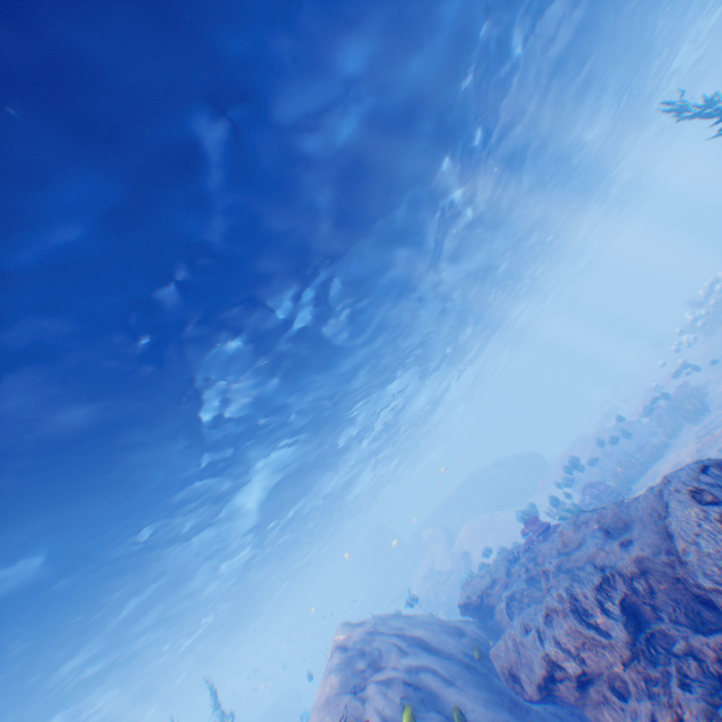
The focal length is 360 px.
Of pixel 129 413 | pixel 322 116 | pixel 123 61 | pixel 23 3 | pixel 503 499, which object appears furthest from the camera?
pixel 503 499

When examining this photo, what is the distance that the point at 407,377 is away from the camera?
24156 millimetres

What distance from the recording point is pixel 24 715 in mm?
15469

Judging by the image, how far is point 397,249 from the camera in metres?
13.5

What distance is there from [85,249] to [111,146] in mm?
1806

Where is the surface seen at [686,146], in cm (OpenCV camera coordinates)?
(4285, -2830, 4753)

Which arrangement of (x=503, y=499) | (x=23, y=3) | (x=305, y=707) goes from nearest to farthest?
(x=23, y=3), (x=305, y=707), (x=503, y=499)

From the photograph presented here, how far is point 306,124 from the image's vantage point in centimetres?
779

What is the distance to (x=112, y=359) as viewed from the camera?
798 cm

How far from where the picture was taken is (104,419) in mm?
8828

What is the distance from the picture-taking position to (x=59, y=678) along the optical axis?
15.6 metres

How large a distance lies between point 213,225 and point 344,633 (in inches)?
411

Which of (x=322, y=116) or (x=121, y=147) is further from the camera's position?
(x=322, y=116)

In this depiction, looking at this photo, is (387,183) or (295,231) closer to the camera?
(295,231)

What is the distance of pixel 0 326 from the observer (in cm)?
613

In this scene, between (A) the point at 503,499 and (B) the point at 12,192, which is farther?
(A) the point at 503,499

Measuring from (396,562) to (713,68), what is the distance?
2278 inches

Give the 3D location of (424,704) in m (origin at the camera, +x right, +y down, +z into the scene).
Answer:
(1.20, 6.48, 6.80)

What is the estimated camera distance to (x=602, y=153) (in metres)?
24.0

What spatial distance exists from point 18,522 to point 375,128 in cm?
1329

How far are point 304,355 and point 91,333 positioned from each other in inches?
275

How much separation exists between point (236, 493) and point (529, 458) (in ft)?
104

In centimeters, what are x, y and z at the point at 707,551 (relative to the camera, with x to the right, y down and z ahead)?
(439, 241, 457)
